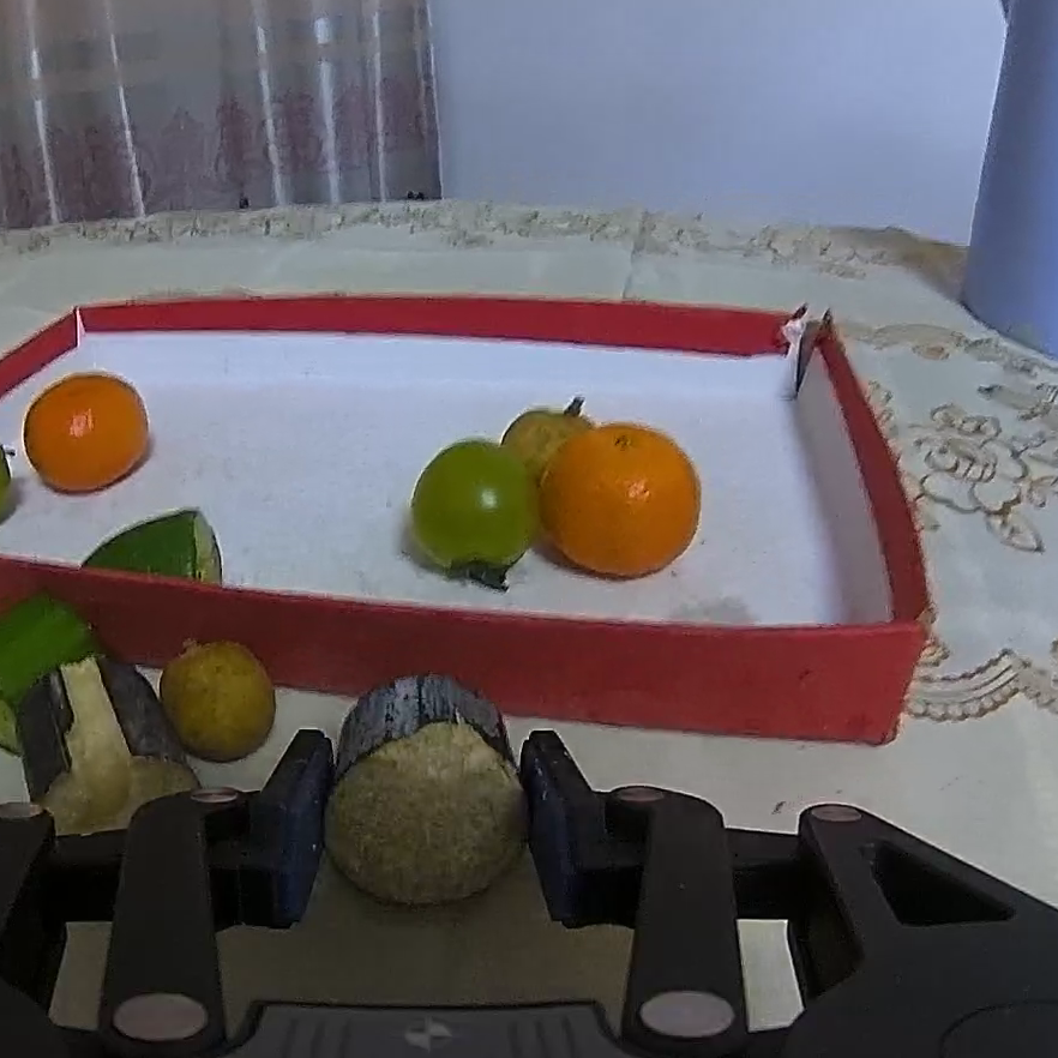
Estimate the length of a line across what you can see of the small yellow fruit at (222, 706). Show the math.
Physical size ≈ 2.7 cm
Opposite edges: (191, 643), (248, 756)
Size in the image = sqrt((248 - 191)^2 + (756 - 643)^2) = 127 px
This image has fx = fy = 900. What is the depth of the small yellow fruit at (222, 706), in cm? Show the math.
Distance from the camera = focal length * physical size / size in the image = 900 * 2.7 / 127 = 19.1 cm
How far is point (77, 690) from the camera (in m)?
0.167
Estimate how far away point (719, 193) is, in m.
1.065
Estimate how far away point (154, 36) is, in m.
0.923
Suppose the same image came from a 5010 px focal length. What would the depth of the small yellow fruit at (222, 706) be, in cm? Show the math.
Distance from the camera = focal length * physical size / size in the image = 5010 * 2.7 / 127 = 106.5 cm
